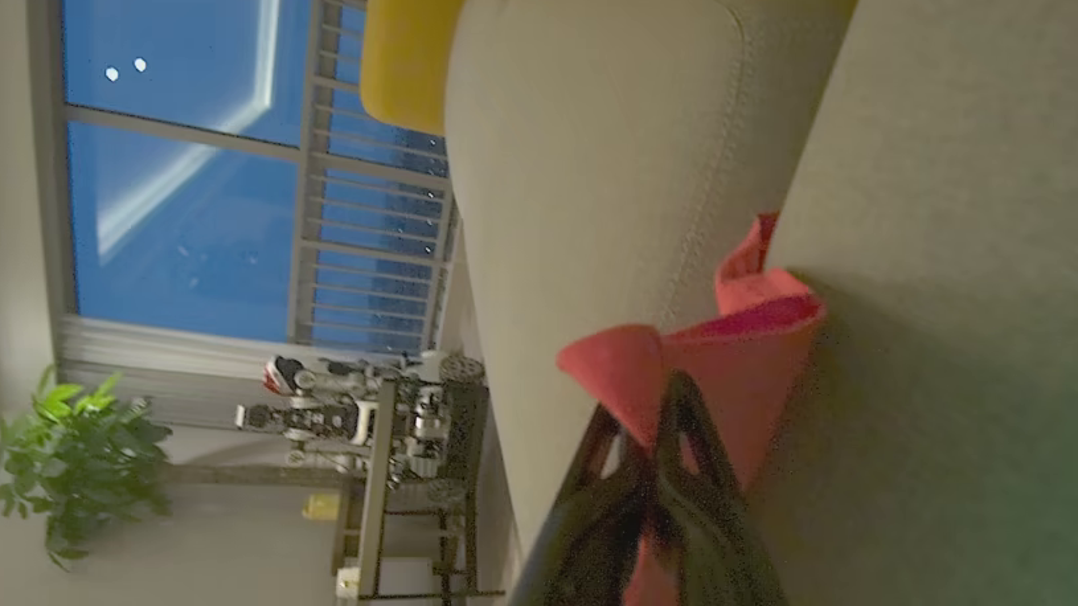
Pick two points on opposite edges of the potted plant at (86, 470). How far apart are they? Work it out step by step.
True span ~ 60.0 cm
Endpoints: (28, 412), (137, 520)
Span in pixels = sqrt((137 - 28)**2 + (520 - 412)**2) = 153 px
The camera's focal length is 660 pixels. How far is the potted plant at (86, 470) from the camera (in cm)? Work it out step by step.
Distance = focal length * true span / span in pixels = 660 * 60.0 / 153 = 258.8 cm
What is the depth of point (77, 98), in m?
2.669
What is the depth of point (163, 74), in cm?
272.4
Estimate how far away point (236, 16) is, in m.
2.700
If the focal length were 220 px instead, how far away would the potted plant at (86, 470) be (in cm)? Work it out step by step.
Distance = focal length * true span / span in pixels = 220 * 60.0 / 153 = 86.3 cm
